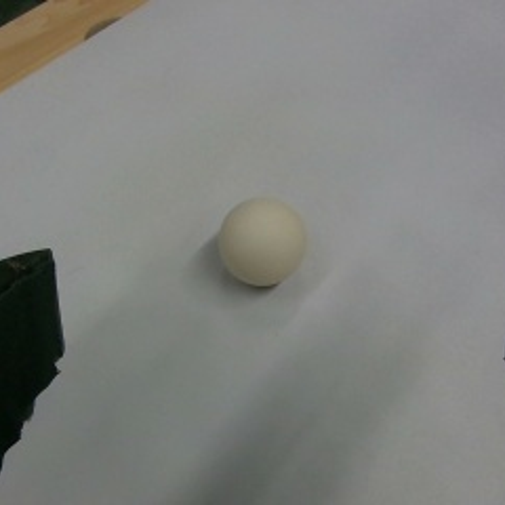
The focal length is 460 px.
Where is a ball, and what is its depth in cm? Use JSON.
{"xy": [264, 243], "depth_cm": 19.4}
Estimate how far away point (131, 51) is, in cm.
31.9
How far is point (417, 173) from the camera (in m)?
0.26
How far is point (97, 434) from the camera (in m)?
0.19
